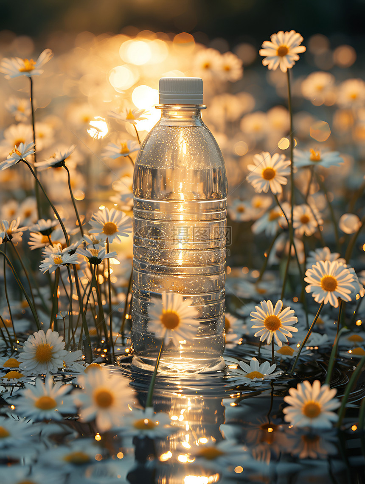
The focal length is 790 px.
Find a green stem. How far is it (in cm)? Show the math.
Pixel: (35, 156)
Edges: (30, 76), (38, 218)
Span in the image = √((38 - 30)² + (218 - 76)²) = 142 px
Physical span ≈ 10.6 cm
Depth = focal length × physical span / span in the image = 790 × 10.6 / 142 = 59.0 cm
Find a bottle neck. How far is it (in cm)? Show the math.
Pixel: (181, 115)
Edges: (161, 114), (200, 115)
Span in the image = √((200 - 161)² + (115 - 114)²) = 39 px
Physical span ≈ 2.8 cm
Depth = focal length × physical span / span in the image = 790 × 2.8 / 39 = 56.7 cm
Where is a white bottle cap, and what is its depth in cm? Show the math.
Pixel: (181, 90)
Edges: (158, 90), (202, 90)
Span in the image = 202 - 158 = 44 px
Physical span ≈ 2.9 cm
Depth = focal length × physical span / span in the image = 790 × 2.9 / 44 = 52.1 cm
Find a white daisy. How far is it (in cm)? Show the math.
Pixel: (44, 400)
Edges: (7, 401), (71, 398)
Span in the image = √((71 - 7)² + (401 - 398)²) = 64 px
Physical span ≈ 3.7 cm
Depth = focal length × physical span / span in the image = 790 × 3.7 / 64 = 45.7 cm
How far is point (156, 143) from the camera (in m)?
0.57
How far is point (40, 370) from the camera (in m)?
0.52
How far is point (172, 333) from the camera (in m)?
0.47
